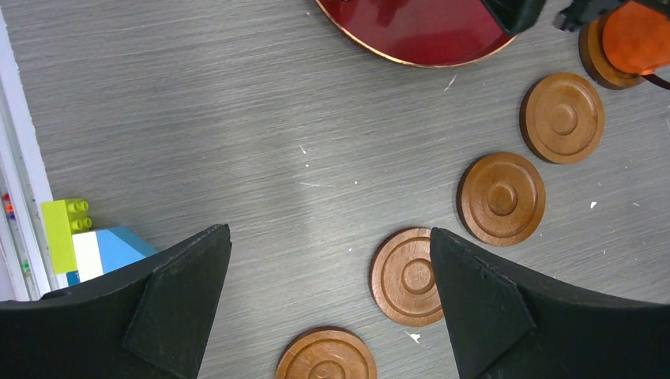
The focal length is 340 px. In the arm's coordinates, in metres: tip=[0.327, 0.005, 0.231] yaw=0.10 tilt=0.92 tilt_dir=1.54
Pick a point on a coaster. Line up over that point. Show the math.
Coaster: at (405, 295)
Spot straight below the gripper: (299, 215)
Error right in the image ≈ 0.116 m
Error up in the image ≈ -0.090 m
Image right, in the arm's axes = (cos(yaw), sin(yaw)) = (cos(0.10), sin(0.10)) = (0.995, 0.100)
Image up, in the arm's axes = (-sin(yaw), cos(yaw)) = (-0.100, 0.995)
Move = error right × image right + error up × image up = 0.116 × (0.995, 0.100) + (-0.090) × (-0.100, 0.995) = (0.124, -0.078) m
Target = tip + move = (0.327, 0.005) + (0.124, -0.078) = (0.451, -0.073) m
Distance to move = √(0.124² + (-0.078)²) = 0.146 m
Already lined up (within 0.02 m)? 0.146 ≥ 0.02, so no
